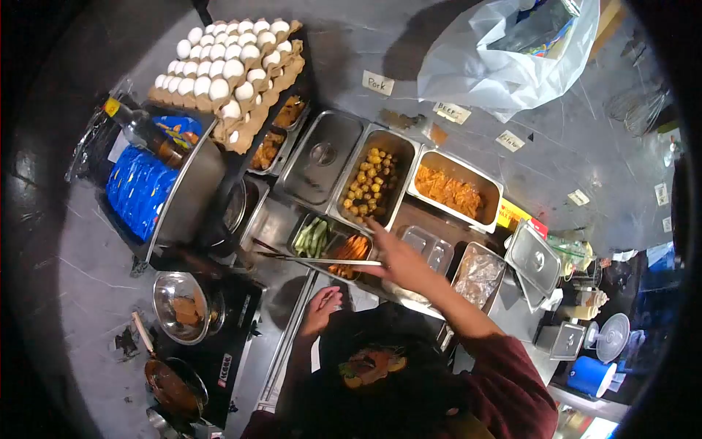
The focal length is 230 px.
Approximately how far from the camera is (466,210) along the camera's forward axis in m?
0.697

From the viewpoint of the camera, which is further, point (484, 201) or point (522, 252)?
point (484, 201)

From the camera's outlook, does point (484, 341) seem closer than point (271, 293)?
Yes

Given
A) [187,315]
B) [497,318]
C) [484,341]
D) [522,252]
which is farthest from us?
[497,318]

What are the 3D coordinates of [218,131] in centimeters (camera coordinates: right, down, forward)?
(-24.4, -14.7, 34.8)

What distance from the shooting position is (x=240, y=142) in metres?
0.398

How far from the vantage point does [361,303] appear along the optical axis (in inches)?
55.46

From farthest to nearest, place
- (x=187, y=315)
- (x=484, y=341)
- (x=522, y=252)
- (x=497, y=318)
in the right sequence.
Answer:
(x=497, y=318) > (x=522, y=252) > (x=187, y=315) > (x=484, y=341)

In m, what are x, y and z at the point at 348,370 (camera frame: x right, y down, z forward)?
(-0.002, 0.277, 0.317)

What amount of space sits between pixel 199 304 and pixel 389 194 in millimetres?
689

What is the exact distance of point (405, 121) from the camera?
59.5 centimetres

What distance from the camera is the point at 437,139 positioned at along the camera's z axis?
24.63 inches

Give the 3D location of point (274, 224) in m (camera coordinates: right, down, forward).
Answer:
(-0.258, 0.049, 0.743)

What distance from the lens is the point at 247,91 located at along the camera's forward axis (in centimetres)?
33.9

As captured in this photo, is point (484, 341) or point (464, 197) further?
point (464, 197)

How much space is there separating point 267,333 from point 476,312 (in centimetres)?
63.4

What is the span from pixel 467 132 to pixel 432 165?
0.729ft

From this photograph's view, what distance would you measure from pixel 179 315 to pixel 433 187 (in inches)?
36.58

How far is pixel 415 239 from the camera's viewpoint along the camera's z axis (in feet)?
2.213

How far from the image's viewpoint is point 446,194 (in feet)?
2.346

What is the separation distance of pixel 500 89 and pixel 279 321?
0.802 m

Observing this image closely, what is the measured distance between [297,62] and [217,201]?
378 millimetres

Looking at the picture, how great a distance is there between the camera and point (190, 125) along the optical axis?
0.282m
